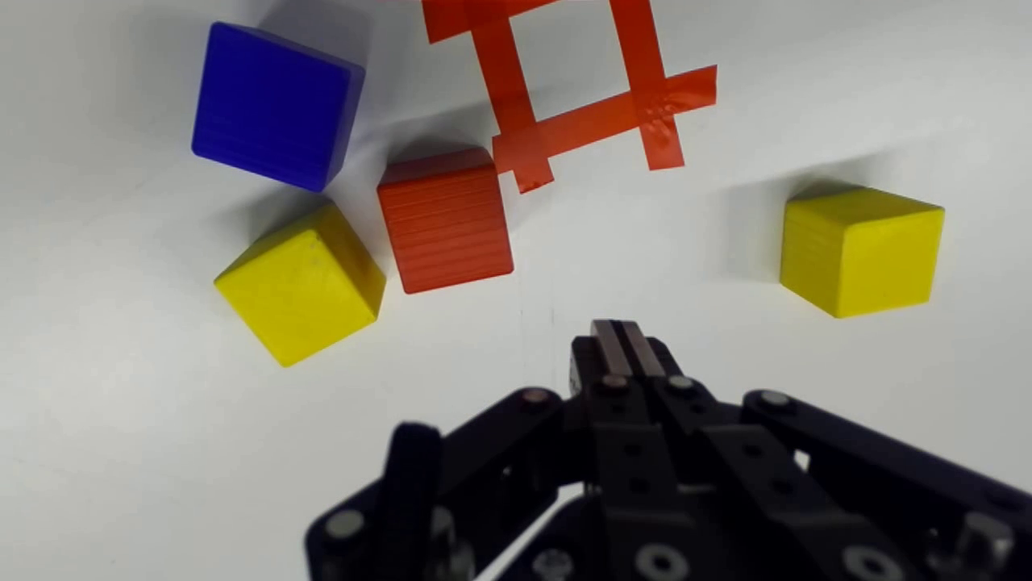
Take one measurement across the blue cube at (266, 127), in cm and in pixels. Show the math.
Real span ≈ 5.1 cm
Edges: (252, 173), (293, 42)
Apparent span = √((293 - 252)² + (173 - 42)²) = 137 px
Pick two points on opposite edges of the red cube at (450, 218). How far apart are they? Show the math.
Real span ≈ 4.9 cm
Edges: (387, 231), (503, 208)
Apparent span = √((503 - 387)² + (231 - 208)²) = 118 px
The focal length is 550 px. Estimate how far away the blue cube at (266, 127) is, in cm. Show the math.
Distance = focal length × real span / apparent span = 550 × 5.1 / 137 = 20.5 cm
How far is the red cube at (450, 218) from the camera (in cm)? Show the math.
Distance = focal length × real span / apparent span = 550 × 4.9 / 118 = 22.8 cm
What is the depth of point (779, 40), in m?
0.268
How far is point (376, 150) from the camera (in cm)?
26.5
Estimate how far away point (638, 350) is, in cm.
14.4
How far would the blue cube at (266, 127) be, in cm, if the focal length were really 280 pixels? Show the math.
Distance = focal length × real span / apparent span = 280 × 5.1 / 137 = 10.4 cm
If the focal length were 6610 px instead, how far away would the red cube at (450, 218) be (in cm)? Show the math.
Distance = focal length × real span / apparent span = 6610 × 4.9 / 118 = 274.5 cm
